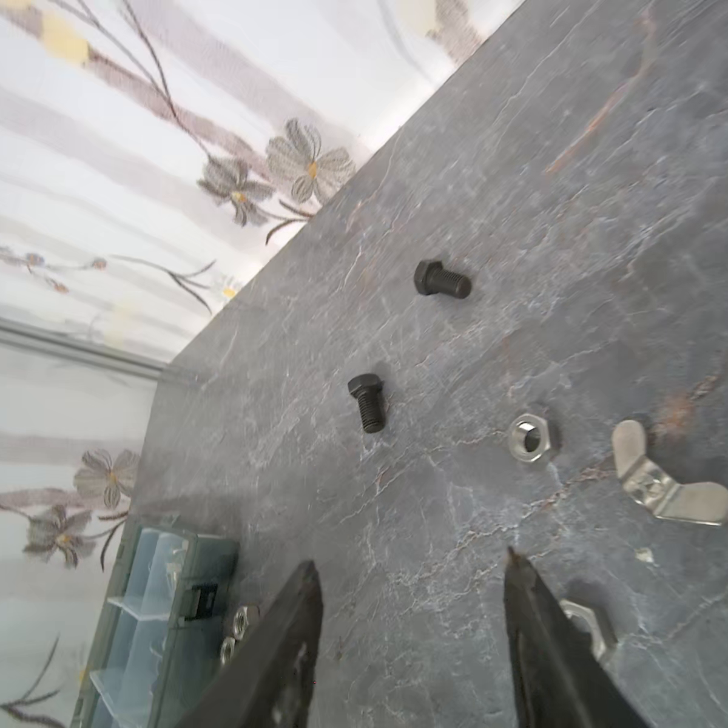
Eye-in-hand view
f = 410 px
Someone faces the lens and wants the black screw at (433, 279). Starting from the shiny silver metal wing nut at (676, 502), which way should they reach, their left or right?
right
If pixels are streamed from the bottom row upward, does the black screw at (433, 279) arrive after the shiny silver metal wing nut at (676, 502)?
yes
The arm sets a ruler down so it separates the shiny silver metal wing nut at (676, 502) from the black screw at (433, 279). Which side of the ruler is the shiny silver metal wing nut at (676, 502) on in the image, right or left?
right
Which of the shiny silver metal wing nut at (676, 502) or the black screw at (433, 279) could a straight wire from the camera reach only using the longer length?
the black screw
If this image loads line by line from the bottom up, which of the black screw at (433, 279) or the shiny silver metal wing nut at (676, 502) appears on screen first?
the shiny silver metal wing nut
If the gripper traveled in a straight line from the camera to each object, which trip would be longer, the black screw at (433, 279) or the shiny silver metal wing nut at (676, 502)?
the black screw
